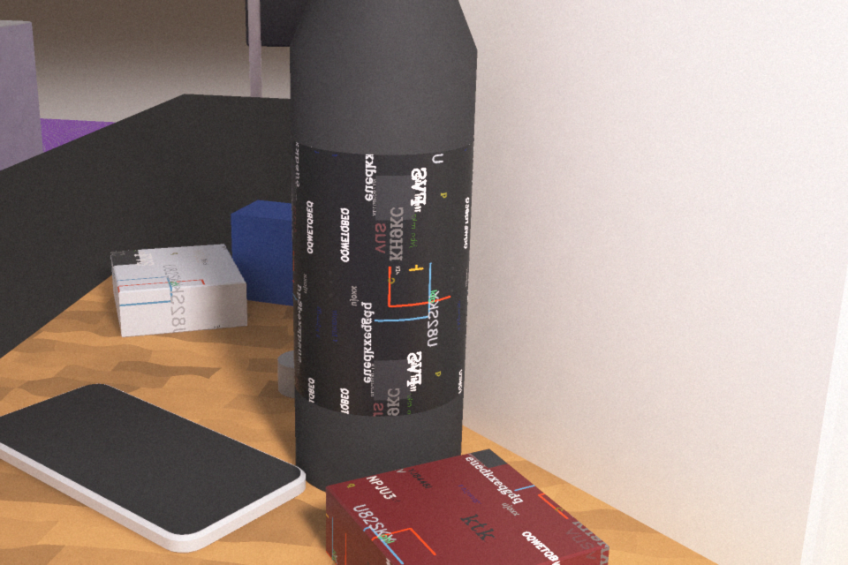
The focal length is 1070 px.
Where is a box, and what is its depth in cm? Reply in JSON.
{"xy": [177, 290], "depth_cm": 62.7}
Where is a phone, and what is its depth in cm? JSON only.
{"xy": [147, 466], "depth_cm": 46.3}
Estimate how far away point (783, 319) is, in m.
0.374
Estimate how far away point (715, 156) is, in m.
0.383
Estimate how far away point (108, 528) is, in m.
0.431
